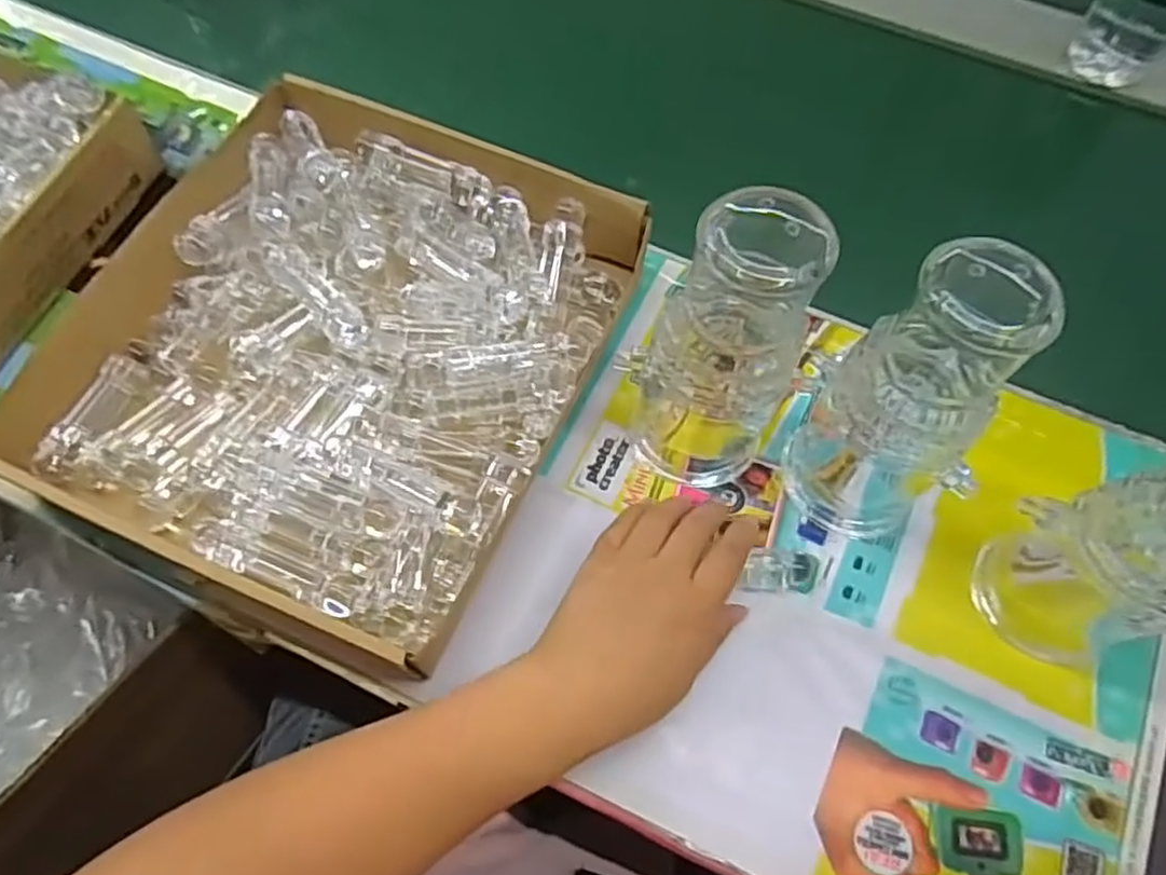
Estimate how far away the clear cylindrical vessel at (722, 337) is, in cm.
36.8
